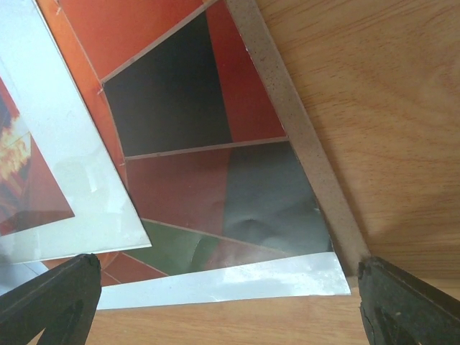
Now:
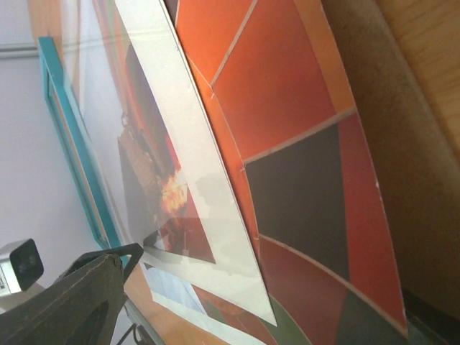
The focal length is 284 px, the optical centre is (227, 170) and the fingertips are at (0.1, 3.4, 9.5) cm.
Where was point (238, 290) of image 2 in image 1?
[106, 232]
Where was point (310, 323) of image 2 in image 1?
[193, 216]
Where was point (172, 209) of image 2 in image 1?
[9, 173]
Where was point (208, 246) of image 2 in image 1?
[63, 198]
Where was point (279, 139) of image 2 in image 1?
[143, 43]
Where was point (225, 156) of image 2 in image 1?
[79, 81]
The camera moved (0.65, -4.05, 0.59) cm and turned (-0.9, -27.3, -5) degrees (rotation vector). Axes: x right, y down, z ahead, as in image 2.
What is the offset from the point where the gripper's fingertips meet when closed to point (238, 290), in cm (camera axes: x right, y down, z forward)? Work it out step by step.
In image 1: (106, 232)
Lens distortion: small
Without the rotation = (106, 232) rotated by (0.9, 27.3, 5) degrees = (244, 218)
Parallax in y = 218 - 290 = -72 px
Pixels from centre = 218 - 170 = 48 px
Depth = (focal length * move down - pixels from centre * move ahead) / parallax = (284 * (-4.05) - 48 * 0.59) / (-72) = (-1150.2 - 28.32) / (-72) = -1178.52 / (-72) = 16.4 cm
Right of the camera = (x - centre x) * depth / focal length = (238 - 227) * 16.4 / 284 = 0.6 cm
Down from the camera = (y - centre y) * depth / focal length = (290 - 170) * 16.4 / 284 = 6.9 cm
From the fingertips = (right, down, depth) - fingertips = (0.6, 6.9, 16.4) - (0.1, 3.4, 9.5) = (0.5, 3.5, 6.9) cm
Is that point where the fingertips would close? no
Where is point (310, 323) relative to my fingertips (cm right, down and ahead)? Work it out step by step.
In image 1: (193, 216)
Lens distortion: small
Without the rotation = (193, 216) rotated by (0.9, 27.3, 5) degrees = (329, 217)
Parallax in y = 217 - 323 = -106 px
Pixels from centre = 217 - 170 = 47 px
Depth = (focal length * move down - pixels from centre * move ahead) / parallax = (284 * (-4.05) - 47 * 0.59) / (-106) = (-1150.2 - 27.73) / (-106) = -1177.93 / (-106) = 11.1 cm
Right of the camera = (x - centre x) * depth / focal length = (310 - 227) * 11.1 / 284 = 3.2 cm
Down from the camera = (y - centre y) * depth / focal length = (323 - 170) * 11.1 / 284 = 6.0 cm
From the fingertips = (right, down, depth) - fingertips = (3.2, 6.0, 11.1) - (0.1, 3.4, 9.5) = (3.1, 2.6, 1.6) cm
Is that point where the fingertips would close? no
